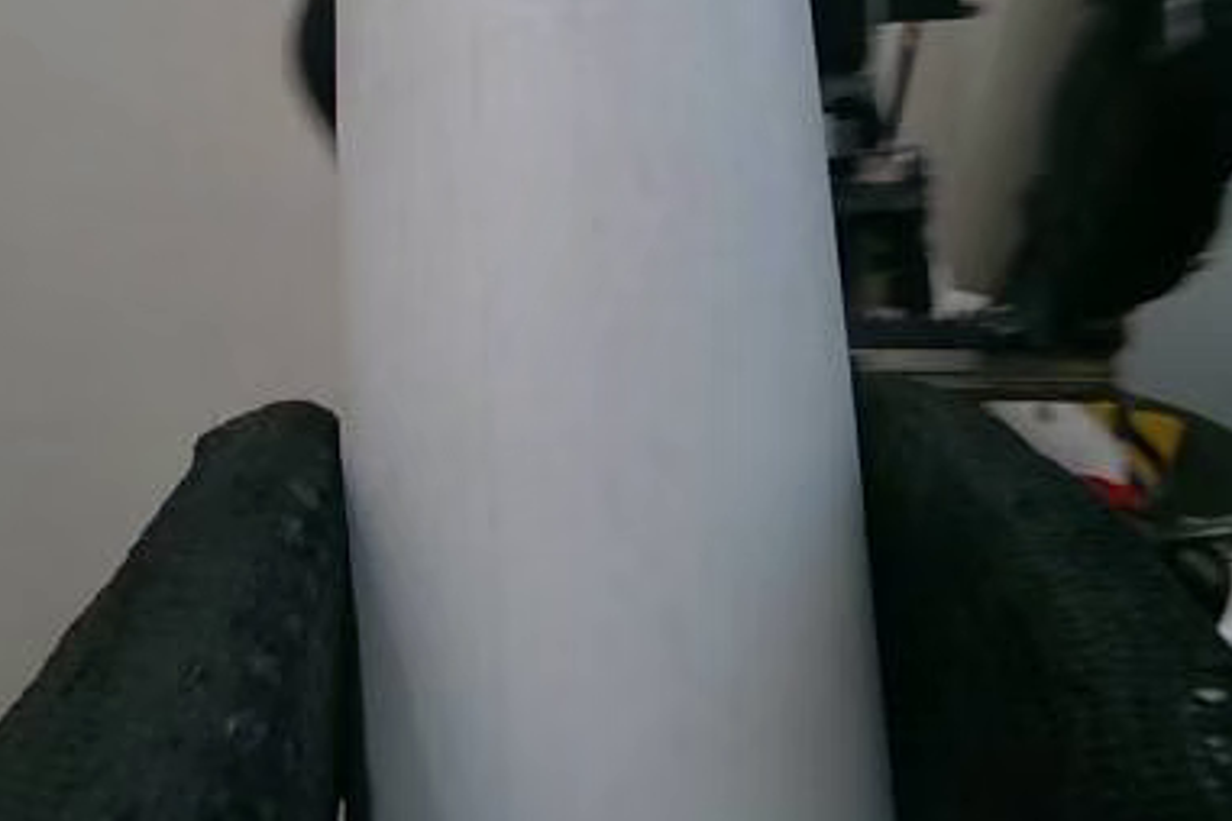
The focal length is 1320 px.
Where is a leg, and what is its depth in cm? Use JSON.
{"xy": [586, 366], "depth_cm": 8.1}
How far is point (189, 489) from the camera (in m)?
0.082
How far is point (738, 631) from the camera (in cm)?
7.8
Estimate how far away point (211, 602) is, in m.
0.070
